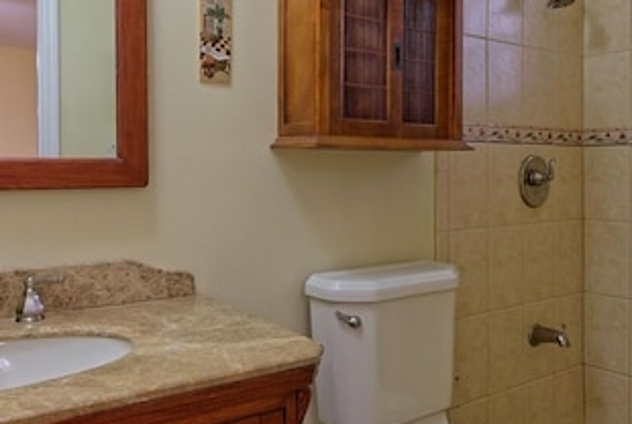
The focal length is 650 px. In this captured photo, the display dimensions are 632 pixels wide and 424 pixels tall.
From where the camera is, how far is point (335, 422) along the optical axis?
1638 mm

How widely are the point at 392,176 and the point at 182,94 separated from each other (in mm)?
661

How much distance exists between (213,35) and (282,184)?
404mm

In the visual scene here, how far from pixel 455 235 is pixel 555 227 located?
512 millimetres

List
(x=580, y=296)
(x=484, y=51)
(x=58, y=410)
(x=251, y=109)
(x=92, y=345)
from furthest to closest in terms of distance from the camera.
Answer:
1. (x=580, y=296)
2. (x=484, y=51)
3. (x=251, y=109)
4. (x=92, y=345)
5. (x=58, y=410)

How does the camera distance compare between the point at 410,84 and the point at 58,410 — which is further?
the point at 410,84

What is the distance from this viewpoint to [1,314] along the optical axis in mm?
1308

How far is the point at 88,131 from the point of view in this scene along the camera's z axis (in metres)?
1.40

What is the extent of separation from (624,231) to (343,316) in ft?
4.08

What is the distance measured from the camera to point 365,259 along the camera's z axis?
6.04 feet

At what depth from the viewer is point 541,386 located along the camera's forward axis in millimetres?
2274

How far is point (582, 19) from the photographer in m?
2.35

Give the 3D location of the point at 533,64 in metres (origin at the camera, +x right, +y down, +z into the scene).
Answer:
(0.76, -0.51, 2.20)

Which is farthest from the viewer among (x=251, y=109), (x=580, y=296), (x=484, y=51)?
(x=580, y=296)

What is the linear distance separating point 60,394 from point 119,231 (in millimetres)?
594

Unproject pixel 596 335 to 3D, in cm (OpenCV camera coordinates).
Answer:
(104, 45, 239)

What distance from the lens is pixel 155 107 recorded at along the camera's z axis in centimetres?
148

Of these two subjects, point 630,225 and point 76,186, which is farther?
point 630,225

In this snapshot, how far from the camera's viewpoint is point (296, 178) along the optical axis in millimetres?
1700

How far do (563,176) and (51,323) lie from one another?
1776 mm

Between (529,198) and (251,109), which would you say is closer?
(251,109)

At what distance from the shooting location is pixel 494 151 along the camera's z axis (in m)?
2.10

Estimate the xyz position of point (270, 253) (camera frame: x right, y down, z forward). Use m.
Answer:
(-0.11, 0.10, 1.66)
